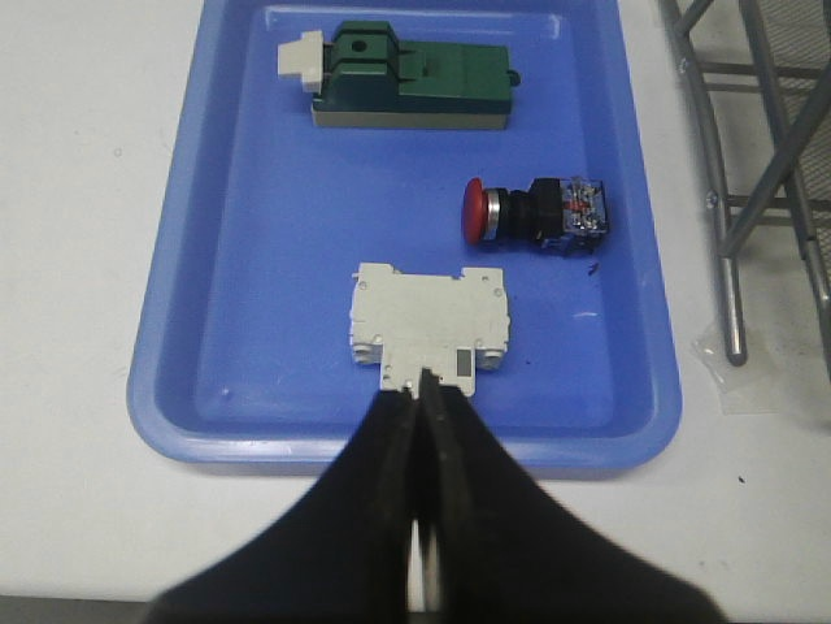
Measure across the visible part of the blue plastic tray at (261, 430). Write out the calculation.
Actual size: about 26.2 cm
Edge pixels: (156, 239), (655, 239)
Size in the image = 655 - 156 = 499 px
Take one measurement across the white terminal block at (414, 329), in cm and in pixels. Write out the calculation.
Actual size: about 7.7 cm
Edge pixels: (350, 327), (510, 334)
Size in the image = sqrt((510 - 350)^2 + (334 - 327)^2) = 160 px
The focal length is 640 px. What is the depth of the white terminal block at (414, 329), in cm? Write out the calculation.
Distance = focal length * actual size / size in the image = 640 * 7.7 / 160 = 30.8 cm
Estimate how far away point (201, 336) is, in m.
0.335
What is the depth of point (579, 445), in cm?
29.5
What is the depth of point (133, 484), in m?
0.311
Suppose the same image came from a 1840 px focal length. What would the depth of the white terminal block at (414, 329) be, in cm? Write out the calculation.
Distance = focal length * actual size / size in the image = 1840 * 7.7 / 160 = 88.5 cm
